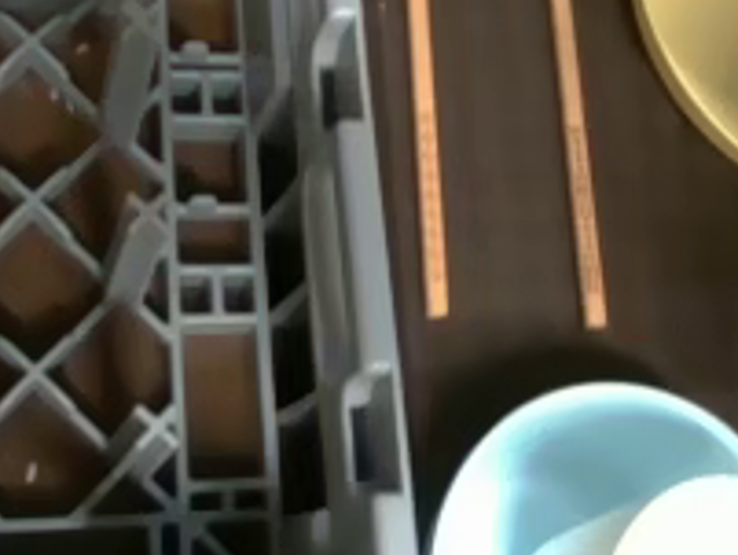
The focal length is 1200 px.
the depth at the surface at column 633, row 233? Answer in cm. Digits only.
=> 43.5
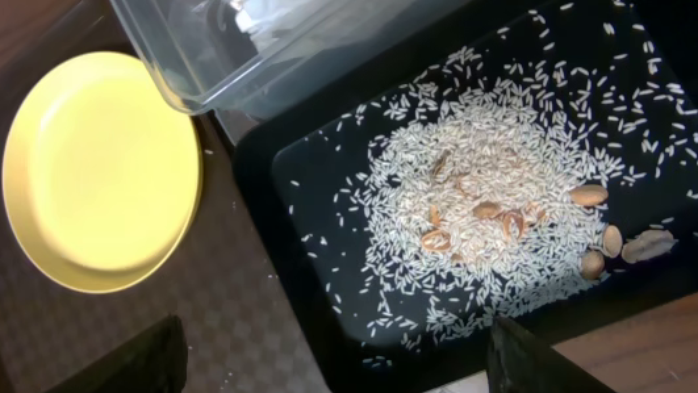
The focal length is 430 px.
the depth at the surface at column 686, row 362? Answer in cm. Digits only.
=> 25.0
